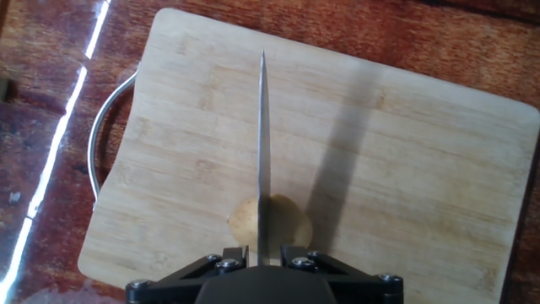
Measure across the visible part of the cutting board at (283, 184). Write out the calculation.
True size ~ 32.8 cm
Endpoints: (122, 141), (511, 245)
Apparent size = sqrt((511 - 122)**2 + (245 - 141)**2) = 403 px
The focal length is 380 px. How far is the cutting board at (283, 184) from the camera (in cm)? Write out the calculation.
Distance from the camera = focal length * true size / apparent size = 380 * 32.8 / 403 = 30.9 cm
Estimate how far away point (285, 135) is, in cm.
31.7
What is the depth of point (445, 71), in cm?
33.7
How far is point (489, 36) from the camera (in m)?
0.34
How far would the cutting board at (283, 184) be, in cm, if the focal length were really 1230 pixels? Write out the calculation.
Distance from the camera = focal length * true size / apparent size = 1230 * 32.8 / 403 = 100.1 cm
